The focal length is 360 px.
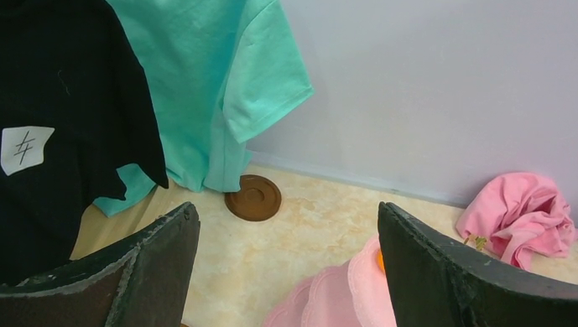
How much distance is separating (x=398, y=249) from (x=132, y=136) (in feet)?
1.470

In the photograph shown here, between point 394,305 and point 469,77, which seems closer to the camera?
point 394,305

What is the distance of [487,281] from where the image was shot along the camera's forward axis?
0.071 m

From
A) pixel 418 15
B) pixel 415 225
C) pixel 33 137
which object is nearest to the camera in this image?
pixel 415 225

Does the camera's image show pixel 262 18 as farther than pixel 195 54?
No

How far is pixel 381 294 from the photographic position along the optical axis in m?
0.368

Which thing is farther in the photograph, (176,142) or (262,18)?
(176,142)

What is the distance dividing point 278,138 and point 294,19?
0.828 ft

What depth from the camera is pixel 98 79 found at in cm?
40.3

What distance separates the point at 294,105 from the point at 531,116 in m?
0.503

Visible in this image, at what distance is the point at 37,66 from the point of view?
33.5 cm

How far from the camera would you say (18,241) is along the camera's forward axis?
0.383 metres

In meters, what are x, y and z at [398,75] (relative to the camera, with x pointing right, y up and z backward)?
(0.200, 0.161, -0.660)

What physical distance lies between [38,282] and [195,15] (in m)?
0.427

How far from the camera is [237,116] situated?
470 millimetres

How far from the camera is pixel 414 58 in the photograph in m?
0.638

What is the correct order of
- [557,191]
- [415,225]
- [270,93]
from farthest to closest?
1. [557,191]
2. [270,93]
3. [415,225]

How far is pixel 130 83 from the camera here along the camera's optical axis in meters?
0.415

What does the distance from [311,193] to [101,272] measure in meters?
0.673

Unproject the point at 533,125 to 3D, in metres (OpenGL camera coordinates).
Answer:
(0.476, 0.074, -0.700)

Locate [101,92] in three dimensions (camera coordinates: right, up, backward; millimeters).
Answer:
(-217, 82, -417)

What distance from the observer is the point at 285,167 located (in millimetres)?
788

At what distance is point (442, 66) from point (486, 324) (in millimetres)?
652
